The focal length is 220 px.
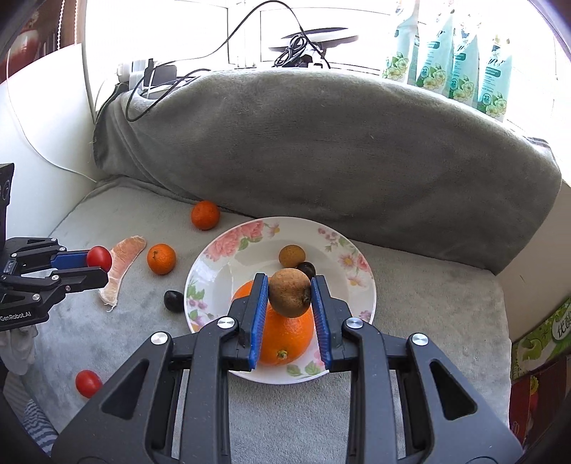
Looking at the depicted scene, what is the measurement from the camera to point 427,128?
0.515 feet

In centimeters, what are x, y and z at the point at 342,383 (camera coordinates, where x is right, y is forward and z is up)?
(4.8, 14.7, -13.5)

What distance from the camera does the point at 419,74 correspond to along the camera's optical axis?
0.838ft

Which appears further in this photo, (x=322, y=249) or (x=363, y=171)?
(x=322, y=249)

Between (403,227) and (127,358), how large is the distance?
341mm

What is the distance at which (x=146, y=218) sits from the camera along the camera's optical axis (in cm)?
31.0

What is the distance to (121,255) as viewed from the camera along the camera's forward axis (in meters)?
0.233

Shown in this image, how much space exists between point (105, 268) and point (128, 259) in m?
0.128

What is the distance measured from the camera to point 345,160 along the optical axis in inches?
8.36

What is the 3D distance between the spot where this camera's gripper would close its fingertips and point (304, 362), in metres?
0.074

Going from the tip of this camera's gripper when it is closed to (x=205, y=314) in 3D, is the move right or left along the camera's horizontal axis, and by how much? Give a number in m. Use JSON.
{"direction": "left", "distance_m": 0.074}

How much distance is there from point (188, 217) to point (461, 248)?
1.277ft

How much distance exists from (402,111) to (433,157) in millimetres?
55

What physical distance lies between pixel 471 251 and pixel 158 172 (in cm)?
49.2

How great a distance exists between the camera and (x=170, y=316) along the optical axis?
0.193m

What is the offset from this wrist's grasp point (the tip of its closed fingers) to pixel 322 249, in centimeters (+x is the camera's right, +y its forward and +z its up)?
(3.7, 10.9, 1.1)

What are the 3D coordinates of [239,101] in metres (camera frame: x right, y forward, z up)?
(-0.048, 0.197, 0.128)

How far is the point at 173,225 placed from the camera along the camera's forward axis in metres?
0.297

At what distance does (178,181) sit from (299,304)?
0.293 metres

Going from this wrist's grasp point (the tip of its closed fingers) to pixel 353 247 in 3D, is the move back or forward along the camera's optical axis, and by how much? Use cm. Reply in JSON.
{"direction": "forward", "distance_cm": 9.4}

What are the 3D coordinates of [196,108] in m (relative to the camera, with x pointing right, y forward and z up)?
(-0.105, 0.214, 0.136)

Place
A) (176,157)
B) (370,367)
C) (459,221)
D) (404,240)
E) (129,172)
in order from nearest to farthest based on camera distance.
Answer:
(370,367), (459,221), (404,240), (176,157), (129,172)

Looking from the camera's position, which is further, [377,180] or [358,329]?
[377,180]

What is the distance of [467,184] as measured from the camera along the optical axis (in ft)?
0.550

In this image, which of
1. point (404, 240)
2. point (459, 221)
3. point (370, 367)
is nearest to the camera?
point (370, 367)

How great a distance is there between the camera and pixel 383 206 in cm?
23.0

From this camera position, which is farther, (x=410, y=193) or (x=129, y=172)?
(x=129, y=172)
